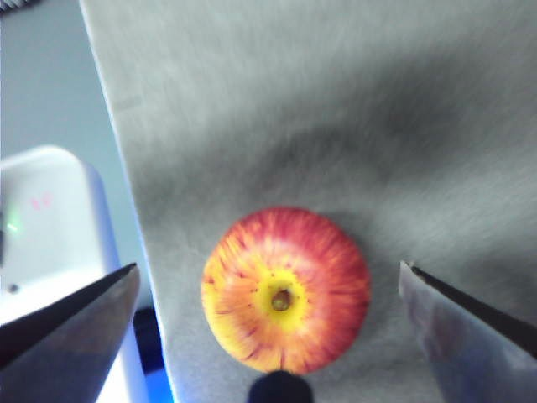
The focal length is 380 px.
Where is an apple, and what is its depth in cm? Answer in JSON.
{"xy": [286, 291], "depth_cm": 15.5}
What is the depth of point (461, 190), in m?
0.216
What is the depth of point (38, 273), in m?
0.231
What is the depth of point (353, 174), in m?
0.226
